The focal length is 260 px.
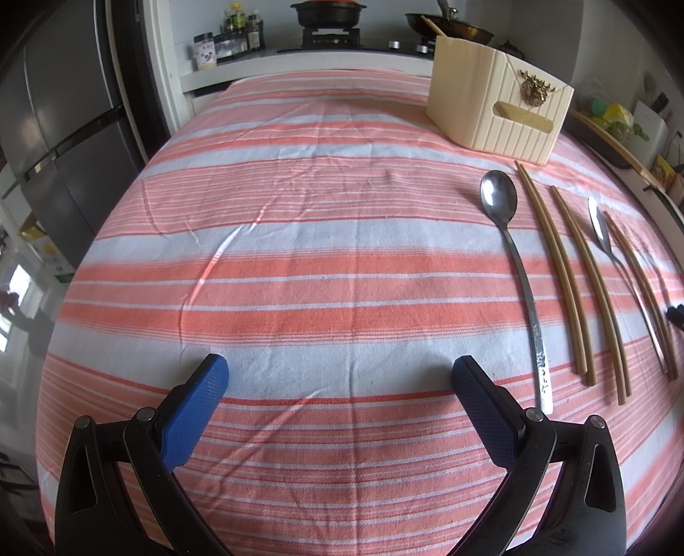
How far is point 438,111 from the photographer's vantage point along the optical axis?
257mm

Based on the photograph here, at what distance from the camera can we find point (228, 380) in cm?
10.2

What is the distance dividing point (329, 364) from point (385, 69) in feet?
2.20

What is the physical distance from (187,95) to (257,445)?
2.511 feet

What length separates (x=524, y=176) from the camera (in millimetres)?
204

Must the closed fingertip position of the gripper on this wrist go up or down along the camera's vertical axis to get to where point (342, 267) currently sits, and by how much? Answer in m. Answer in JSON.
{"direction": "up", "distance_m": 0.043}

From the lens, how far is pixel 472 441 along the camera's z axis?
3.41 inches

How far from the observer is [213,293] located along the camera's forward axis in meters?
0.13

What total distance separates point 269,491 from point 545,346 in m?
0.15

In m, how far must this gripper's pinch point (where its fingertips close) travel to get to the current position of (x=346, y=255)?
0.05

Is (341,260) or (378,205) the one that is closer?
(341,260)

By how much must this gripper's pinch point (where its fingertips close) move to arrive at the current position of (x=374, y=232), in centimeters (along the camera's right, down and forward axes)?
(2.1, -6.5, 2.4)

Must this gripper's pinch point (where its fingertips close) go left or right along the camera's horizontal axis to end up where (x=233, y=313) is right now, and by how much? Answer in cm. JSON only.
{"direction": "left", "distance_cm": 5.2}

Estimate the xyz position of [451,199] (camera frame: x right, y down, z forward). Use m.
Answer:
(0.083, -0.063, 0.178)

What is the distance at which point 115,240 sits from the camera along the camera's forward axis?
0.503 ft

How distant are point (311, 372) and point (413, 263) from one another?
8.0cm

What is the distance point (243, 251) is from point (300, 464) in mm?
115

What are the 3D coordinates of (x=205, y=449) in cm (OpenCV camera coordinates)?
(-5.5, 6.9, 8.3)

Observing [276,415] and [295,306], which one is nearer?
[276,415]

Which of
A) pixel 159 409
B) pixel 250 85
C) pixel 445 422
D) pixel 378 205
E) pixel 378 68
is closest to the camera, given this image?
pixel 159 409

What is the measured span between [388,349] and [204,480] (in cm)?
10.0

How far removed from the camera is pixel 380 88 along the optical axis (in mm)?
366

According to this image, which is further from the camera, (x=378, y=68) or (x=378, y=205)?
(x=378, y=68)

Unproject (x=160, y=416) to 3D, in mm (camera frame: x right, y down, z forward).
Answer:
(-56, 42, 61)

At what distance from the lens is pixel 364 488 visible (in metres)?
0.08

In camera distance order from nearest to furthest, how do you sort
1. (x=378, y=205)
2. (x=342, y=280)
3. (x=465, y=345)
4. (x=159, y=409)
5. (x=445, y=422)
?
1. (x=159, y=409)
2. (x=445, y=422)
3. (x=465, y=345)
4. (x=342, y=280)
5. (x=378, y=205)

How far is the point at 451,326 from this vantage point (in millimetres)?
120
